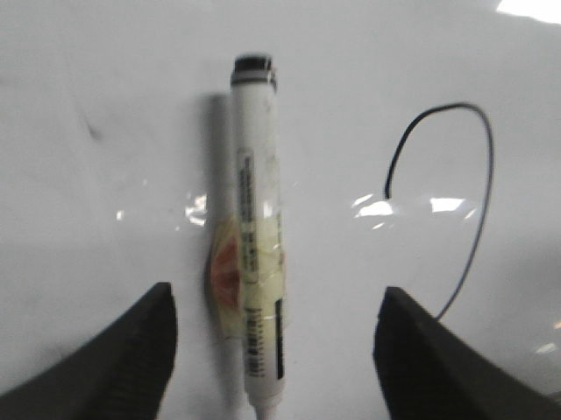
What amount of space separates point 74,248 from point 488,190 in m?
0.179

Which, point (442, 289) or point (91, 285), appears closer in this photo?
point (91, 285)

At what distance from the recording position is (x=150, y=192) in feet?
0.473

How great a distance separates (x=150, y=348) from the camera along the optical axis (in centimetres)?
9.5

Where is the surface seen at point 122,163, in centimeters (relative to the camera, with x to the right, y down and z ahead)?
(-5.1, -0.9, 14.0)

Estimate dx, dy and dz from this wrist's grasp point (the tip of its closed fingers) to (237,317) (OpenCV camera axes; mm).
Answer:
(-15, 12, 38)

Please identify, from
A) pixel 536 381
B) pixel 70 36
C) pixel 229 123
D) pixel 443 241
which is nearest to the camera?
pixel 70 36

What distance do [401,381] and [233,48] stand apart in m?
0.114

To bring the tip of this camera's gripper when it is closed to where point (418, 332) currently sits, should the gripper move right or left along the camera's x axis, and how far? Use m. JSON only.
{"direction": "right", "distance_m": 0.030}

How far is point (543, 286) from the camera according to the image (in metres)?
0.233

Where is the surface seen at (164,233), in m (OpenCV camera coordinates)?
(-0.040, 0.014, 0.148)

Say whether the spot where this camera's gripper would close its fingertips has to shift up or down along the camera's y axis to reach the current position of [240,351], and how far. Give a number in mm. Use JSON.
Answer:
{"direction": "down", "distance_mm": 28}

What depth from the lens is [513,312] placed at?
22.5 centimetres

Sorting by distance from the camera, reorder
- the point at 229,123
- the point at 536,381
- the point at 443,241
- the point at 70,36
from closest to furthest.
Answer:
1. the point at 70,36
2. the point at 229,123
3. the point at 443,241
4. the point at 536,381

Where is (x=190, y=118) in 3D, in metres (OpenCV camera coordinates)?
(-0.031, -0.025, 0.146)

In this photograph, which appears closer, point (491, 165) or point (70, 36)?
point (70, 36)

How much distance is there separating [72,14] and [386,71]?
0.114 metres

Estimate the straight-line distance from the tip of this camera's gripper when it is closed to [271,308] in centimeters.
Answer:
2.6

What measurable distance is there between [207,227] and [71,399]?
3.59 inches

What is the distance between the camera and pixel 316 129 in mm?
166

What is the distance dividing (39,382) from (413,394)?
0.244ft

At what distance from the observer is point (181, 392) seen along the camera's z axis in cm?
15.9

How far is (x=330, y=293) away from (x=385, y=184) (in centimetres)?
5.1

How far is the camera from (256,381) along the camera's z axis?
0.479 ft

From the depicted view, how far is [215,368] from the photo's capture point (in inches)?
6.40

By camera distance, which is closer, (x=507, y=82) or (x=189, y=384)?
(x=189, y=384)

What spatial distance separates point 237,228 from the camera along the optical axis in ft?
0.463
